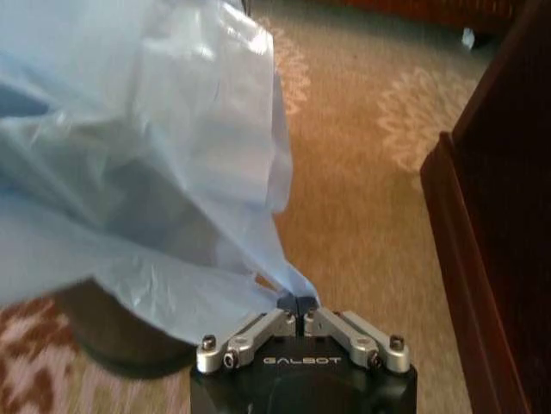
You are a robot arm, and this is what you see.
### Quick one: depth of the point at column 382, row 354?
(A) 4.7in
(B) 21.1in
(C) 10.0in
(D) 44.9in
A

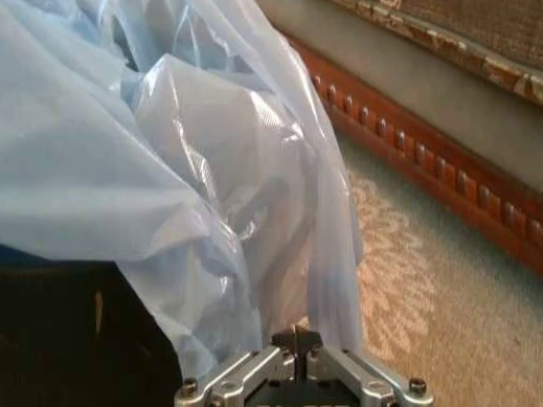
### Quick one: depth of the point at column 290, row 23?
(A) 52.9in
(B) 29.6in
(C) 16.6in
B

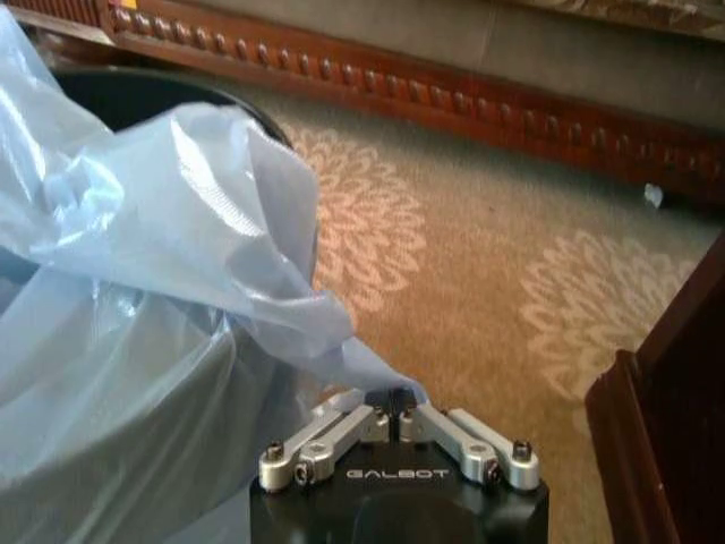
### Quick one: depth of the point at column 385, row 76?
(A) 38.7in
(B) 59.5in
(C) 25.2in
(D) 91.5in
C

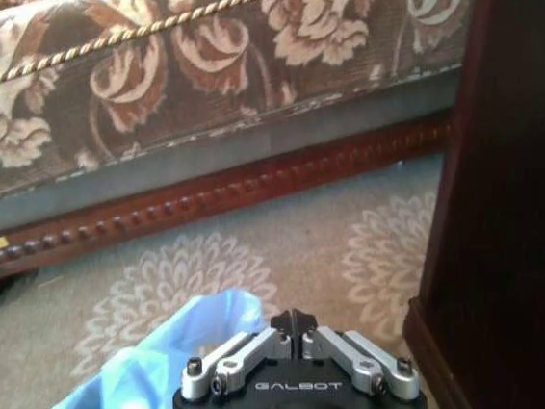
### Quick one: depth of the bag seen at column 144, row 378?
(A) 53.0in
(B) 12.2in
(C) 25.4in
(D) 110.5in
B

